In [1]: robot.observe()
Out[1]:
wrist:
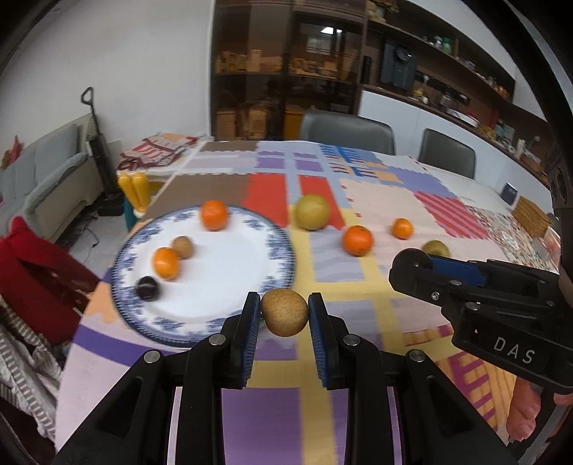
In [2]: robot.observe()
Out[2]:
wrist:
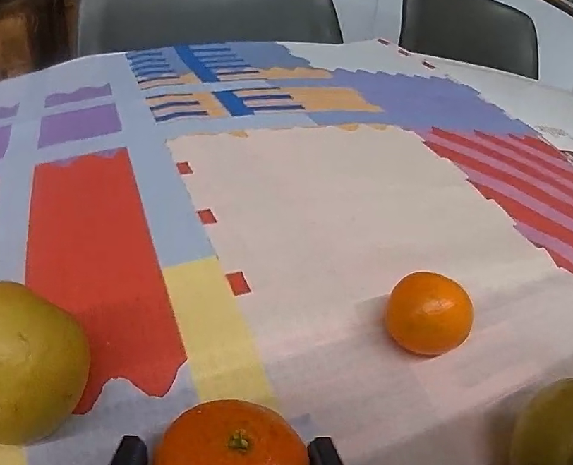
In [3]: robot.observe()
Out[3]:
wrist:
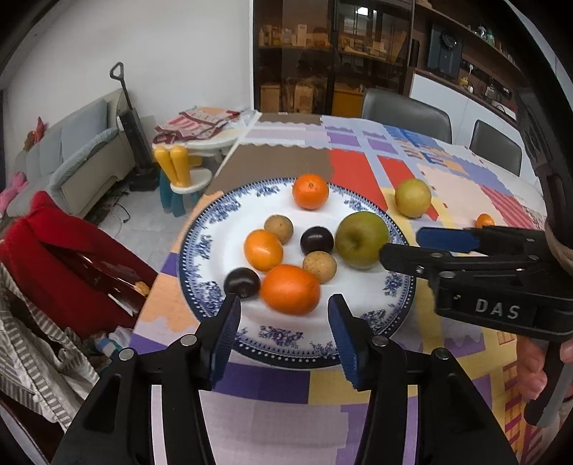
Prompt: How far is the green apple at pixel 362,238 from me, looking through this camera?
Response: approx. 6.4 in

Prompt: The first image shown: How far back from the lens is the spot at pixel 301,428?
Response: approx. 5.0 in

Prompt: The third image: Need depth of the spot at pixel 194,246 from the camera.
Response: approx. 7.4 in

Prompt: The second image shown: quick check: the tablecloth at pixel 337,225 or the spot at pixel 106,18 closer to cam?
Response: the tablecloth at pixel 337,225

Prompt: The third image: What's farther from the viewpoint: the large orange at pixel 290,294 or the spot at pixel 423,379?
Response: the large orange at pixel 290,294

